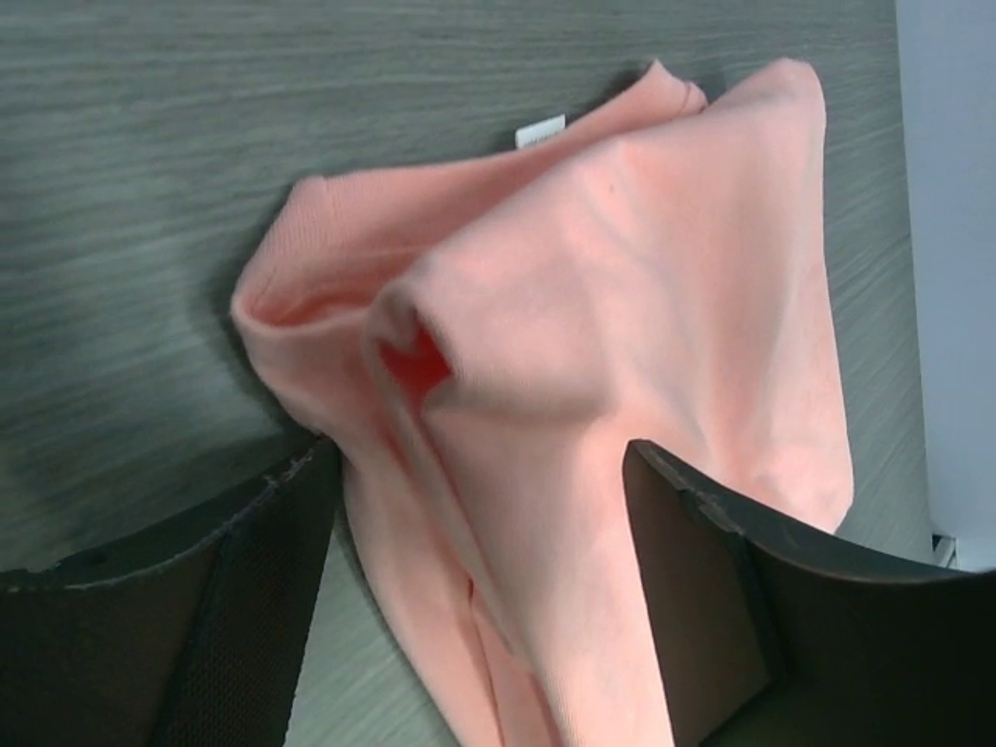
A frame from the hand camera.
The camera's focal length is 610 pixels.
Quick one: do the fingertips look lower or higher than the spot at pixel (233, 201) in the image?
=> lower
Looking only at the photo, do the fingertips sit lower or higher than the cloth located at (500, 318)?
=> lower
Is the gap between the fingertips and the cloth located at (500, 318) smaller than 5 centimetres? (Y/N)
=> Y
